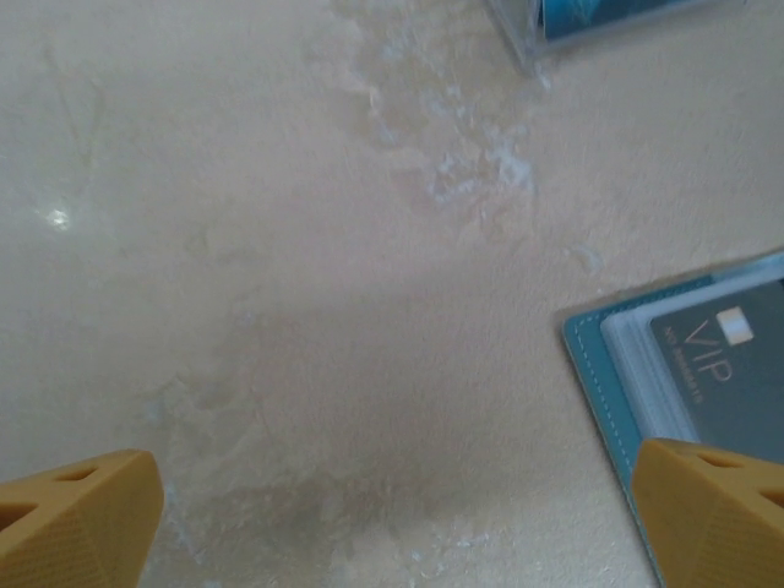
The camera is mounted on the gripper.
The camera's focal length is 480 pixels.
How much do the fingers need to go left or right to get in line with the VIP card near column 735, row 369, in centimeters?
=> 11.2 centimeters right
how far in front of the tool tip is the VIP card near column 735, row 369, along the approach
(in centimeters)
=> 5.9 centimeters
